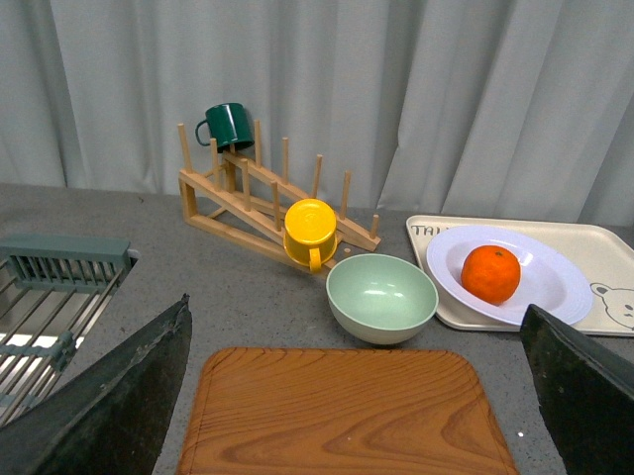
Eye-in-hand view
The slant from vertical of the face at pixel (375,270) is 27°.
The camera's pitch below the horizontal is 33°.
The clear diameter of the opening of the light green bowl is 13.0 cm.
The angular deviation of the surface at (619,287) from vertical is 88°.
